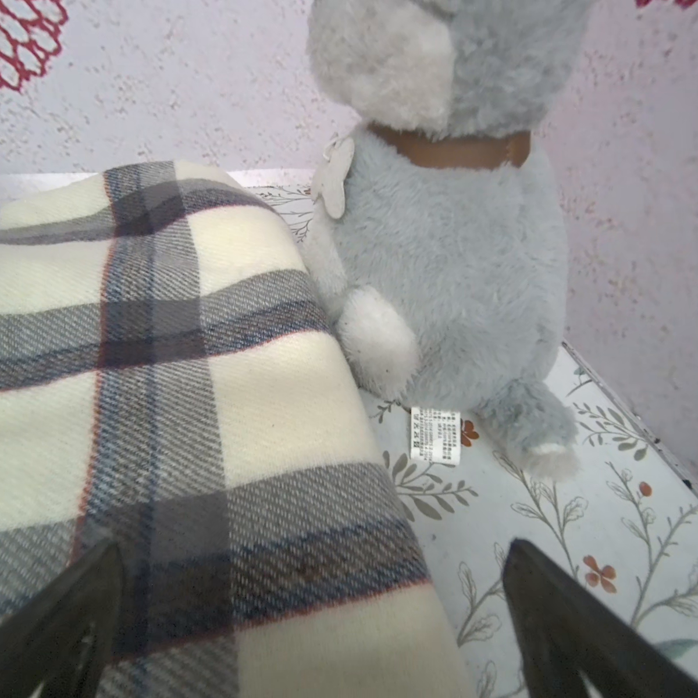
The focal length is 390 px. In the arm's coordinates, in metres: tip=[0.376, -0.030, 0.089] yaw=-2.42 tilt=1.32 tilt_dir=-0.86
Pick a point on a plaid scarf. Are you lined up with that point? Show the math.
Plaid scarf: pixel (64, 374)
Going straight down, the gripper lands at: (312, 633)
Error right in the picture ≈ -0.124 m
Error up in the picture ≈ 0.096 m
Picture right, in the arm's axes = (cos(yaw), sin(yaw)) = (cos(-2.42), sin(-2.42)) = (-0.751, -0.661)
Picture up, in the arm's axes = (-sin(yaw), cos(yaw)) = (0.661, -0.751)
Move = error right × picture right + error up × picture up = -0.124 × (-0.751, -0.661) + 0.096 × (0.661, -0.751) = (0.157, 0.010) m
New position = tip + move = (0.376, -0.030) + (0.157, 0.010) = (0.533, -0.020) m
Length of the move = √(0.157² + 0.010²) = 0.157 m
Lined up (within 0.02 m)? 0.157 ≥ 0.02, so no
